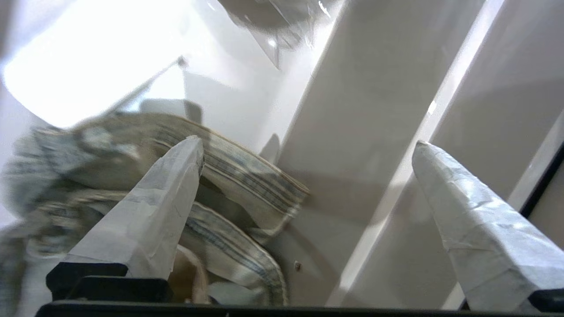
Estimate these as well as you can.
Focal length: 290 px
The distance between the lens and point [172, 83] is 25.3 centimetres.
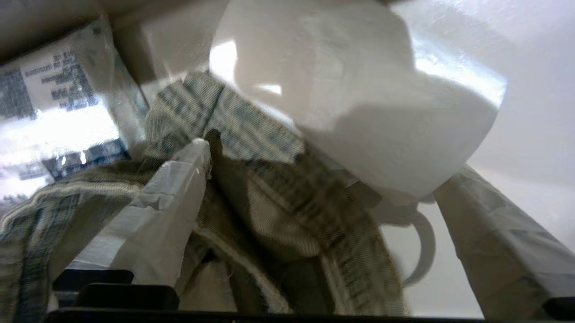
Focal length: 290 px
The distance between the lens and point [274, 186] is 9.7 centimetres.
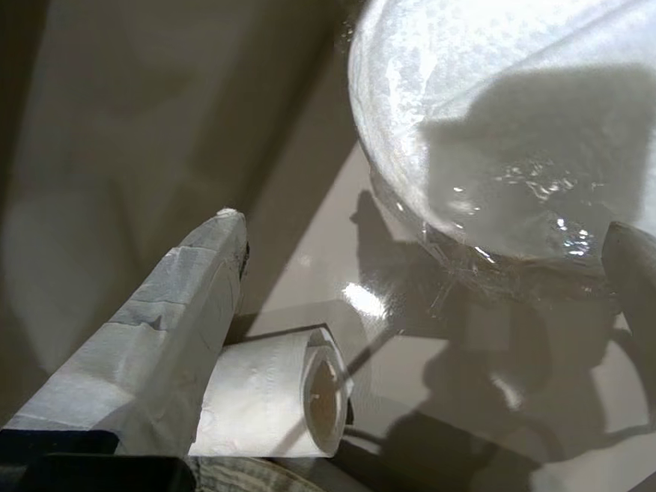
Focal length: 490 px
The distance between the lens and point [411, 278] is 25.7 centimetres.
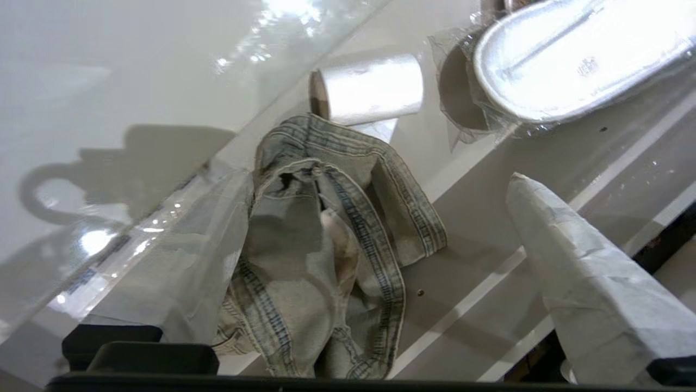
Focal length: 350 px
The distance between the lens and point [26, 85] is 19.4 centimetres.
